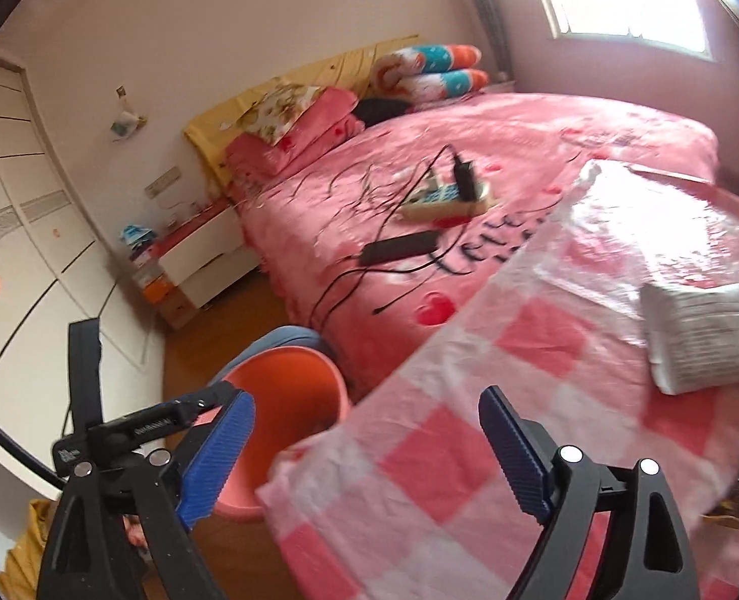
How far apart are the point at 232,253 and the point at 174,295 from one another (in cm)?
44.0

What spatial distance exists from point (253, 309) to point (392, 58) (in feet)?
5.569

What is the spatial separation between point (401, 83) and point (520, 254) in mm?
1901

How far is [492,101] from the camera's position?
1.378 metres

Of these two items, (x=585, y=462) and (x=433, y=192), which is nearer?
(x=585, y=462)

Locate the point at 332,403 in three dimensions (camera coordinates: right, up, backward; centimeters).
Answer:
(-5.0, -14.1, -40.6)

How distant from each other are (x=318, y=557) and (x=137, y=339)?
1731 mm

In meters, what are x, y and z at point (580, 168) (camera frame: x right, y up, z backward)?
(0.459, 0.292, -0.521)

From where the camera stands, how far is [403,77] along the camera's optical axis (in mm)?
1574

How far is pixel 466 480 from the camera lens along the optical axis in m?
0.141

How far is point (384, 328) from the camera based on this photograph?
1.288ft

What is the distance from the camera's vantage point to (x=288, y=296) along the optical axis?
0.909m

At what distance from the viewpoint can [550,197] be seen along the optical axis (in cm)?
48.2

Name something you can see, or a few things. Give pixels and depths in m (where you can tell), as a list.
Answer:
- silvery packet (705,338)
- checked tablecloth (443,429): 0.170 m

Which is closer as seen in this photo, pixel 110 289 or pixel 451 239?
pixel 451 239

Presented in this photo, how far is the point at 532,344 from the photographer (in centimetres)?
18.8

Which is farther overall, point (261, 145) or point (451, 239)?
point (261, 145)

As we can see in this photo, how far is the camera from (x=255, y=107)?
1.302m
